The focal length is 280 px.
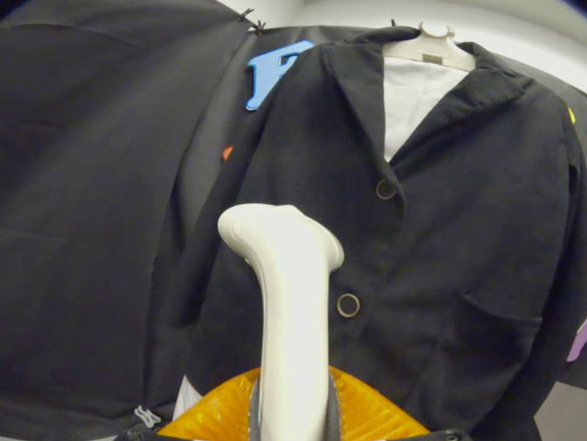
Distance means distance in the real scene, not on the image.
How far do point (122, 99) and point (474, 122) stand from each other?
0.81 metres

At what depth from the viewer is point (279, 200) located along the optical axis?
28.0cm

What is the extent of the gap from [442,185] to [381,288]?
0.394 ft

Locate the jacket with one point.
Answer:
[466,227]

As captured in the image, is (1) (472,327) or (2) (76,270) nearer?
(1) (472,327)

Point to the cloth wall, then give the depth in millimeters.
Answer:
[65,201], 558 millimeters

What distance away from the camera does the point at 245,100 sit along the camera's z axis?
2.972 ft

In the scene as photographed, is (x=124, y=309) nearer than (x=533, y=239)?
No

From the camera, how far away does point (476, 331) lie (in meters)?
0.18

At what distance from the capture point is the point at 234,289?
0.888 ft

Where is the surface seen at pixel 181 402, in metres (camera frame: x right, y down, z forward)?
(-0.152, 0.265, 0.271)

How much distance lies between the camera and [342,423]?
7.5cm

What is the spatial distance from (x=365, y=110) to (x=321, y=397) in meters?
0.27

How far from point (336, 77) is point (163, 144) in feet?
2.15

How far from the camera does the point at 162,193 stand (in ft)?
2.64

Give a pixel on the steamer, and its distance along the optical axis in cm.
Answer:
[292, 332], 11.7 cm

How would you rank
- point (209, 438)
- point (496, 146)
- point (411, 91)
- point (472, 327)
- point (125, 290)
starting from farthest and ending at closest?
1. point (125, 290)
2. point (411, 91)
3. point (496, 146)
4. point (472, 327)
5. point (209, 438)

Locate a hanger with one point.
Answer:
(431, 46)

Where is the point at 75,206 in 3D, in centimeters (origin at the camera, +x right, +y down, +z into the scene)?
(-58.1, -7.1, 58.5)

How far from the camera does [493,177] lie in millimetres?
214

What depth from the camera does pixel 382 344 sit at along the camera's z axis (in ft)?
0.69
